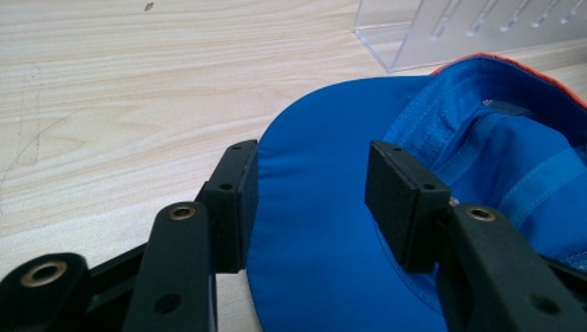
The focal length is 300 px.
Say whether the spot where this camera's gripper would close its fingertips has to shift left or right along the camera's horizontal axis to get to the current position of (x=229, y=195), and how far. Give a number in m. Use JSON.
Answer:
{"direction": "left", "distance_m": 0.027}

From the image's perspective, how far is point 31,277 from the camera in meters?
0.054

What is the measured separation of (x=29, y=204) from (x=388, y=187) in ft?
0.560

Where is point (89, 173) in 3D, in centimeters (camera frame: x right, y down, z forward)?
(-11.1, 0.4, 16.2)

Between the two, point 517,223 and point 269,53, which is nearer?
point 517,223

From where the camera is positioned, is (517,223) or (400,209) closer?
(400,209)

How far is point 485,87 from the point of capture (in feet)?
0.620

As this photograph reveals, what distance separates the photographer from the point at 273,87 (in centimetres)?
22.0

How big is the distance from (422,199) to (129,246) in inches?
5.24

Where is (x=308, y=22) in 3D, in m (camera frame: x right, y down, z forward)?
(0.013, -0.133, 0.277)

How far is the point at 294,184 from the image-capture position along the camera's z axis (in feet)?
0.500

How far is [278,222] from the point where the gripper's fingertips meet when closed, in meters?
0.049

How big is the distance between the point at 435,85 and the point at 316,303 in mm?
134

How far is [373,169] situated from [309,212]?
0.190ft

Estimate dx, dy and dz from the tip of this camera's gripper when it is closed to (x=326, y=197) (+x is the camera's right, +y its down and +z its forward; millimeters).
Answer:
(7, 14, 44)

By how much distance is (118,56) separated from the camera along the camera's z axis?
219 millimetres

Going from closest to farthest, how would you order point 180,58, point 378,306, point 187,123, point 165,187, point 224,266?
point 224,266 < point 378,306 < point 165,187 < point 187,123 < point 180,58

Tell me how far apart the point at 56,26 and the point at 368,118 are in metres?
0.247

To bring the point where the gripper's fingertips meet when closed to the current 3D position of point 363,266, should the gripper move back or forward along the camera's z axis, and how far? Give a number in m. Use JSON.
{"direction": "forward", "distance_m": 0.035}

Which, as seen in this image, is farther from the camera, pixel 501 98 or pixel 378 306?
pixel 501 98

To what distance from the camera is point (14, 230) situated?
14.0 centimetres

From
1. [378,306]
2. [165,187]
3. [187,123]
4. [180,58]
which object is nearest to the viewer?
[378,306]

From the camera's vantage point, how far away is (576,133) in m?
0.186

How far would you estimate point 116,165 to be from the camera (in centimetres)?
16.8

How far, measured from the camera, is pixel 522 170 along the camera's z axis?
0.499 ft

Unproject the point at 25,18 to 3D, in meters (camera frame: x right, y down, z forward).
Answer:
(-0.207, -0.114, 0.231)

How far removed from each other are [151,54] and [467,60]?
0.709ft
